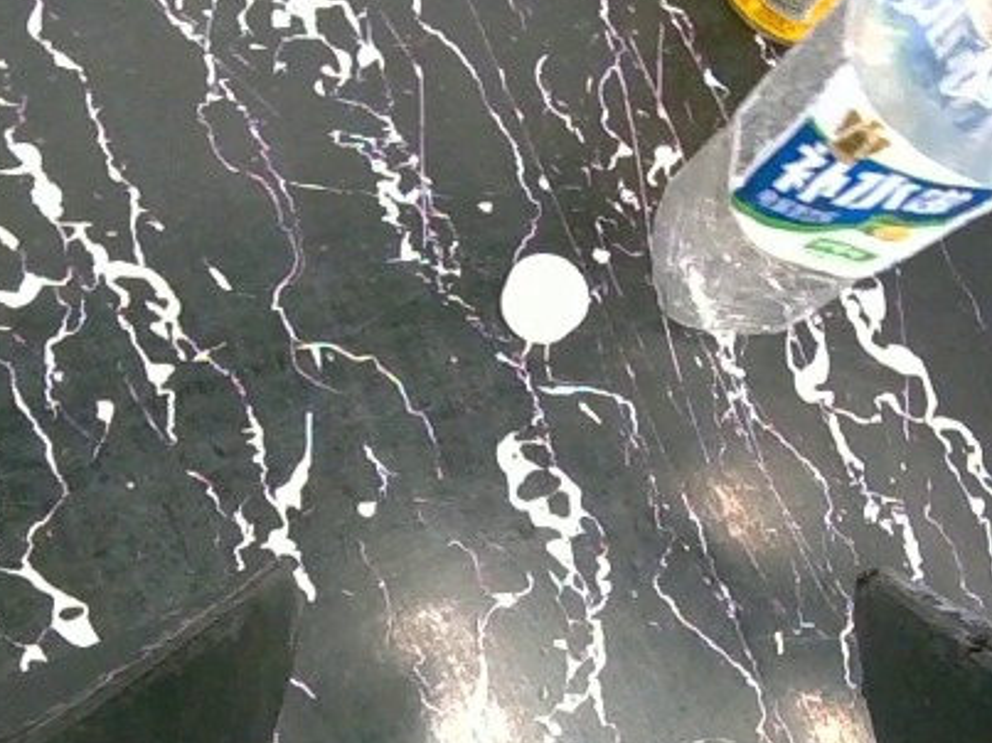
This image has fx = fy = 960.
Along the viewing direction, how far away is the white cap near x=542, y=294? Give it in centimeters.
36.2 centimeters
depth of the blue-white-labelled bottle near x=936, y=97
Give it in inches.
9.4 inches
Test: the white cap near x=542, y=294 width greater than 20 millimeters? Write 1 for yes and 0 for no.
1
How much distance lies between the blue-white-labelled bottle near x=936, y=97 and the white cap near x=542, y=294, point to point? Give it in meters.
0.163 meters
